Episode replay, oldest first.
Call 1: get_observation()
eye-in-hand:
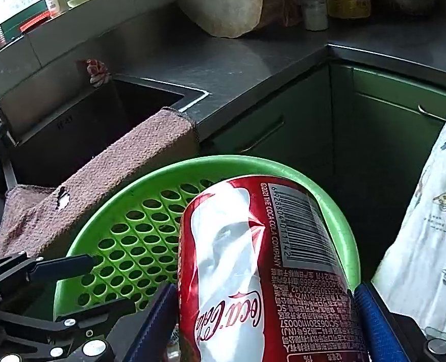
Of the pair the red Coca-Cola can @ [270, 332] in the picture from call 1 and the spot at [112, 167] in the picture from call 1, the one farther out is the spot at [112, 167] in the picture from call 1.
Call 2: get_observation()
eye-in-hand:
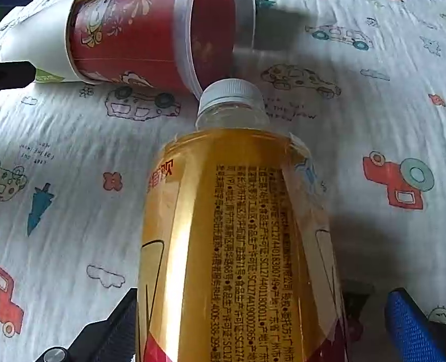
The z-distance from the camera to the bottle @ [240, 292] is 7.2 cm.
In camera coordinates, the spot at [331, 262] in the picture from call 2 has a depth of 8.6 cm.
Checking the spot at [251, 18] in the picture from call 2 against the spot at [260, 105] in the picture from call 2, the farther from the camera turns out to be the spot at [251, 18] in the picture from call 2.
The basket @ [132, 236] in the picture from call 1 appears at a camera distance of 34.6 cm.
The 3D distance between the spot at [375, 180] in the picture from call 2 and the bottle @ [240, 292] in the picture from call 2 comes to 11.6 cm.
